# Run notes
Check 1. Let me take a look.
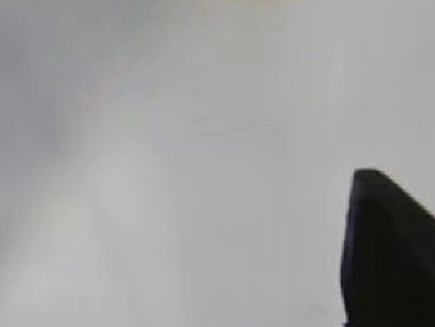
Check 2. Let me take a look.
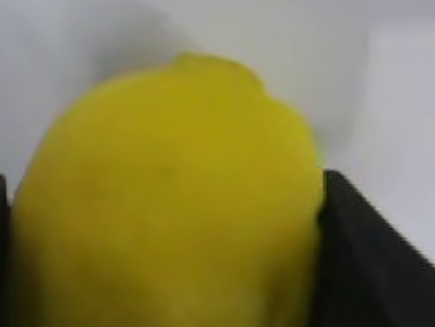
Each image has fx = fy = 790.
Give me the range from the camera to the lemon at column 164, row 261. 10.1 centimeters
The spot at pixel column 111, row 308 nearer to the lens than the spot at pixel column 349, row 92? yes
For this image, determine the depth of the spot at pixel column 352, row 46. 12.0 centimeters
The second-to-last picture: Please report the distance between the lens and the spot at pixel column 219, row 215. 30.5 centimeters
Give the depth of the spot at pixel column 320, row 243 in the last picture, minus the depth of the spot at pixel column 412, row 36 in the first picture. -16.8 centimeters
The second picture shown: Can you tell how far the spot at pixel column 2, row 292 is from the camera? 10.9 centimeters
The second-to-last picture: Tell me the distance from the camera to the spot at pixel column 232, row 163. 29.8 centimeters
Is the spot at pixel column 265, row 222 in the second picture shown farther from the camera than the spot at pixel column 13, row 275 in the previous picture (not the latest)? no
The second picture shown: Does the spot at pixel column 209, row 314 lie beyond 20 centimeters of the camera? no
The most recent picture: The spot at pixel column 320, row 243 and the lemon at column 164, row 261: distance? 2.2 centimeters
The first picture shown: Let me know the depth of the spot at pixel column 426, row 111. 28.5 centimeters
